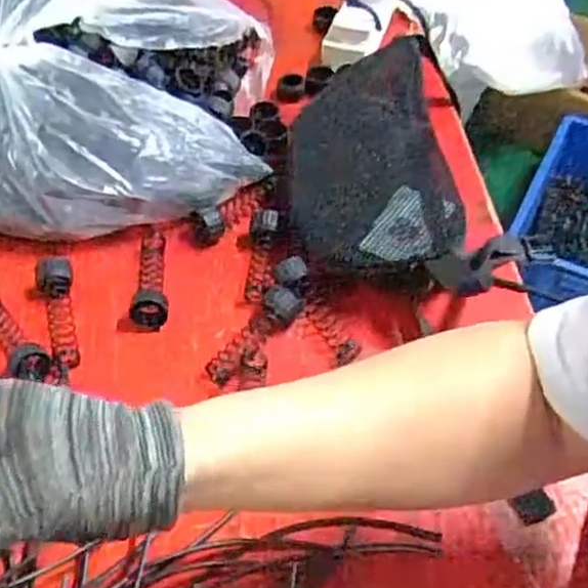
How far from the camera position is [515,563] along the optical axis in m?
0.498

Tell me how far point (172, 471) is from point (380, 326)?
335 millimetres

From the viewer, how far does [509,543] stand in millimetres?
506

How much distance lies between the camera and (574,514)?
1.684 ft

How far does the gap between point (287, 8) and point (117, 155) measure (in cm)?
36.8

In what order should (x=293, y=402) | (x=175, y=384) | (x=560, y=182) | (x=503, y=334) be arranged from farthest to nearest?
(x=560, y=182) → (x=175, y=384) → (x=503, y=334) → (x=293, y=402)

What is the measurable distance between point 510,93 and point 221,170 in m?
1.201

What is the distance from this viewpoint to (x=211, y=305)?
2.036ft

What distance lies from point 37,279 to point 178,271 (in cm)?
12.1

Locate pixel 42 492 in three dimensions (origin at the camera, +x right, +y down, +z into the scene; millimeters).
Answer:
(-93, 73, 271)

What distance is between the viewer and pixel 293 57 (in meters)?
0.925

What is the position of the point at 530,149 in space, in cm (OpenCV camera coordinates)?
(55.2, -34.0, 178.1)

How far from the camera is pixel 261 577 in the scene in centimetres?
47.9

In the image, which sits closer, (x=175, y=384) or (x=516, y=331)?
(x=516, y=331)

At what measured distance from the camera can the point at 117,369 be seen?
58.5 centimetres

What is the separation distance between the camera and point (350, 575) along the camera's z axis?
1.605ft

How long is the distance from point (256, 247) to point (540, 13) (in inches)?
45.35

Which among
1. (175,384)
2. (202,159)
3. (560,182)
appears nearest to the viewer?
(175,384)

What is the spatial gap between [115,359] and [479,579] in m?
0.311

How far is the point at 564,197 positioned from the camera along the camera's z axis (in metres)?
1.729

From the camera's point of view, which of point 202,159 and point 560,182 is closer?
point 202,159

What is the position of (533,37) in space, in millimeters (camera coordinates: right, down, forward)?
(488, -525, 1554)

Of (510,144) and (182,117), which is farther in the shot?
(510,144)
